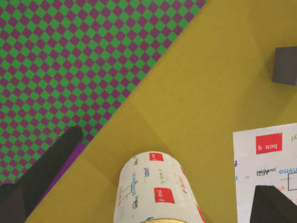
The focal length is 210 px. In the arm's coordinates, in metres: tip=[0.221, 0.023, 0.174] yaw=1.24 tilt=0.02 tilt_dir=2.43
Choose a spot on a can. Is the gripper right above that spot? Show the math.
Can: at (155, 191)
Going straight down, the gripper lands at: (137, 120)
Error right in the picture ≈ 0.013 m
Error up in the picture ≈ -0.034 m
Picture right, in the arm's axes = (cos(yaw), sin(yaw)) = (cos(1.24), sin(1.24)) = (0.325, 0.946)
Picture up, in the arm's axes = (-sin(yaw), cos(yaw)) = (-0.946, 0.325)
Move = error right × picture right + error up × picture up = 0.013 × (0.325, 0.946) + (-0.034) × (-0.946, 0.325) = (0.036, 0.001) m
Target = tip + move = (0.221, 0.023) + (0.036, 0.001) = (0.257, 0.024) m
Length of the move = √(0.036² + 0.001²) = 0.036 m
Lined up (within 0.02 m)? 0.036 ≥ 0.02, so no
